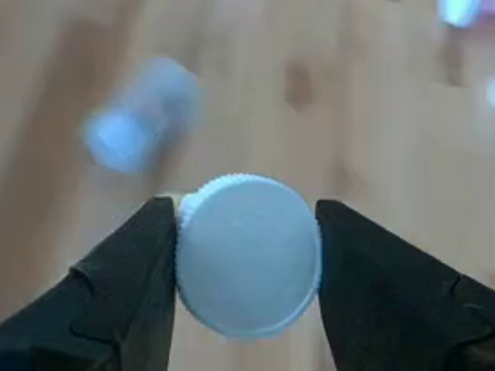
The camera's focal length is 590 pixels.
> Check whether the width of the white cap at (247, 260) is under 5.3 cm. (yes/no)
Yes
